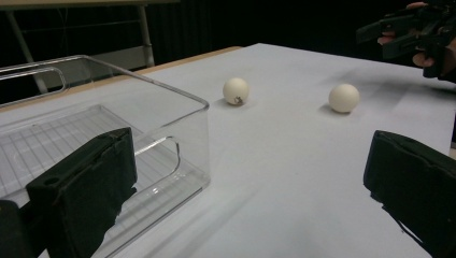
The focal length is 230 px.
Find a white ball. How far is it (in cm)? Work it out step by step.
Pixel: (344, 94)
Edge pixels: (344, 84), (344, 112)
Size in pixels = 112 − 84 = 28 px
Real size ≈ 3.9 cm
Depth = focal length × real size ÷ size in pixels = 230 × 3.9 ÷ 28 = 32.0 cm
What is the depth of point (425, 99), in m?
0.38
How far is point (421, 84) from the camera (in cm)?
43.8
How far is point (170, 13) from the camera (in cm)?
154.2
